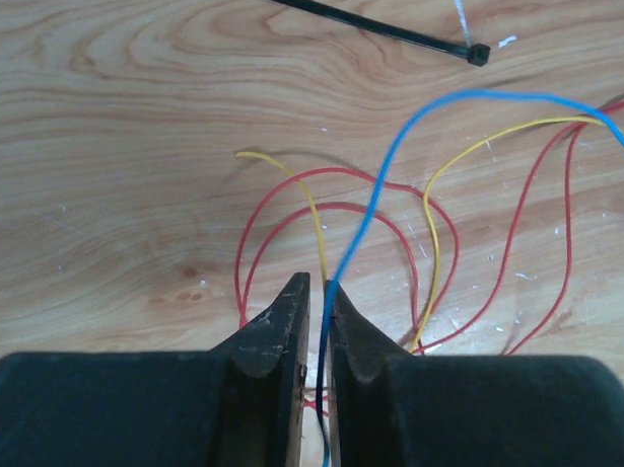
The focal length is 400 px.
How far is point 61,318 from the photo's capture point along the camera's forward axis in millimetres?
168

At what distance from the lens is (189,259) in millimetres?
173

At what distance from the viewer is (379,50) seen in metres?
0.173

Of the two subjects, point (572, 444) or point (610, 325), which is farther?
point (610, 325)

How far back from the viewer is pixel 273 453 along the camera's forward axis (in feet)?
0.229

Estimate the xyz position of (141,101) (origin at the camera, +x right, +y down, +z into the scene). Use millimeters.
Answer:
(-69, -53, 160)

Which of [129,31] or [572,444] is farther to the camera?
[129,31]

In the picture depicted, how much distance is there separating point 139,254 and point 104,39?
87mm

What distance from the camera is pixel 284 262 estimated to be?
0.181m

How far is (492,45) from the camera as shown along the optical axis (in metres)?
0.182

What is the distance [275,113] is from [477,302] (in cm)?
13.7

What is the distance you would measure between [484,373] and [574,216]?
8.33 inches

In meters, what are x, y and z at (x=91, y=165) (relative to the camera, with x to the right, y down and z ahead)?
(-0.089, -0.028, 0.161)

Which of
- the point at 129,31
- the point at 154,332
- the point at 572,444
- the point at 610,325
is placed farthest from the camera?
the point at 610,325

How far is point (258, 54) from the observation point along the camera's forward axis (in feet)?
0.541

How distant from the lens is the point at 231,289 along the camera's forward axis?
179 millimetres

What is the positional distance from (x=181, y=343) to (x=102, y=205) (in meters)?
0.069
